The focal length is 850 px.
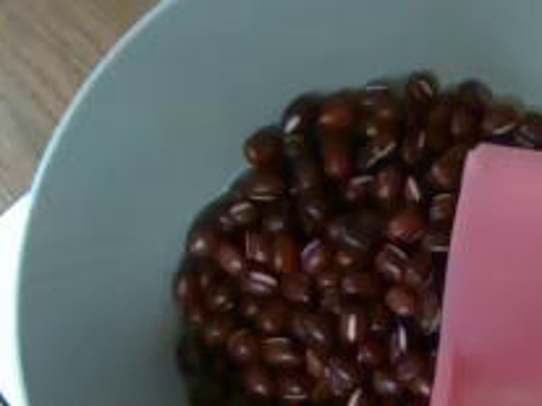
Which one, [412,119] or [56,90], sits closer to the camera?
[412,119]

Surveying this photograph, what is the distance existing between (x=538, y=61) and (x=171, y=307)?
0.283ft

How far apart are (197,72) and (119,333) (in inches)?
2.00

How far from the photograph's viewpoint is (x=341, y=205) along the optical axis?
0.558 feet

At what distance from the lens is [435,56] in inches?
6.50

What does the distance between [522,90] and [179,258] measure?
7.6 cm

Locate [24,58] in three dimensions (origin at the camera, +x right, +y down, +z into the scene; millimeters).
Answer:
(-66, -39, 257)

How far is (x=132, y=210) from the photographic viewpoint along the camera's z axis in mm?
168

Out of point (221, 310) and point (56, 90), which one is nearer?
point (221, 310)

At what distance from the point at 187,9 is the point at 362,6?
0.100ft

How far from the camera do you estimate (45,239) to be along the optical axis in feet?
0.515

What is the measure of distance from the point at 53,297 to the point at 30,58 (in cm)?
11.7

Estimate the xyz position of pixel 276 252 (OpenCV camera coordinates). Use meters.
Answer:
(0.002, 0.010, 0.168)

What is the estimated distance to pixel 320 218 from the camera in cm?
16.9

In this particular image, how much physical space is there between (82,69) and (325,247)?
11.3cm

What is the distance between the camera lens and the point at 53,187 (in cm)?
15.7

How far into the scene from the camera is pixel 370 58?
16.9 centimetres

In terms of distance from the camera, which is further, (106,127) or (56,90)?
(56,90)

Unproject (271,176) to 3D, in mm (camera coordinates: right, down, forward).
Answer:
(1, -5, 175)

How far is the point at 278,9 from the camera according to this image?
0.509ft

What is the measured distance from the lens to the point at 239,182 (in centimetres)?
17.8
